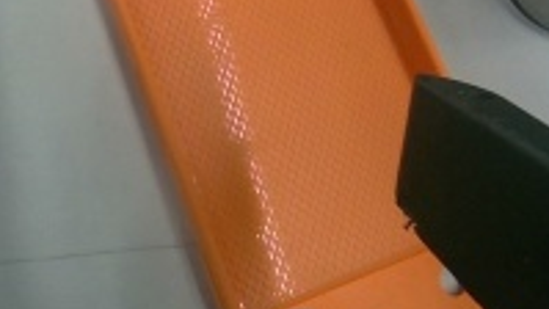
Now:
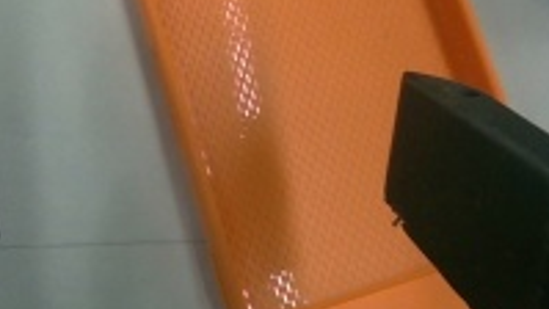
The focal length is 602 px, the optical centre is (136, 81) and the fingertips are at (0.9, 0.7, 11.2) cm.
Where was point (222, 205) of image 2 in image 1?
[209, 209]
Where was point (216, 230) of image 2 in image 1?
[205, 231]
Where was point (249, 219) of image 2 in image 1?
[234, 219]
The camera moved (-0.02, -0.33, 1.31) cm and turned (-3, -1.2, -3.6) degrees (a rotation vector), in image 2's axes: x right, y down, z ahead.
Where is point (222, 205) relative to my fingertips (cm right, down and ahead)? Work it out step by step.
Match in image 1: (209, 209)
Lens distortion: small
Without the rotation = (209, 209) rotated by (3, 1.2, 3.6) degrees = (214, 181)
Parallax in y = 181 − 205 = -24 px
Pixels from centre = 181 − 81 = 100 px
Depth = (focal length × move down − pixels from centre × move ahead) ÷ parallax = (602 × (-0.33) − 100 × 1.31) ÷ (-24) = (-198.66 − 131) ÷ (-24) = -329.66 ÷ (-24) = 13.7 cm
Right of the camera = (x − centre x) × depth ÷ focal length = (222 − 136) × 13.7 ÷ 602 = 2.0 cm
Down from the camera = (y − centre y) × depth ÷ focal length = (205 − 81) × 13.7 ÷ 602 = 2.8 cm
From the fingertips = (right, down, depth) − fingertips = (2.0, 2.8, 13.7) − (0.9, 0.7, 11.2) = (1.1, 2.1, 2.5) cm
Between the fingers? no
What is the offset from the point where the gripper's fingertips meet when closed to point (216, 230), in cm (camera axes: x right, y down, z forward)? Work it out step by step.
Match in image 1: (205, 231)
Lens distortion: small
Without the rotation = (205, 231) rotated by (3, 1.2, 3.6) degrees = (208, 203)
Parallax in y = 203 − 230 = -27 px
Pixels from centre = 203 − 81 = 122 px
Depth = (focal length × move down − pixels from centre × move ahead) ÷ parallax = (602 × (-0.33) − 122 × 1.31) ÷ (-27) = (-198.66 − 159.82) ÷ (-27) = -358.48 ÷ (-27) = 13.3 cm
Right of the camera = (x − centre x) × depth ÷ focal length = (216 − 136) × 13.3 ÷ 602 = 1.8 cm
Down from the camera = (y − centre y) × depth ÷ focal length = (230 − 81) × 13.3 ÷ 602 = 3.3 cm
From the fingertips = (right, down, depth) − fingertips = (1.8, 3.3, 13.3) − (0.9, 0.7, 11.2) = (0.9, 2.6, 2.1) cm
Between the fingers? no
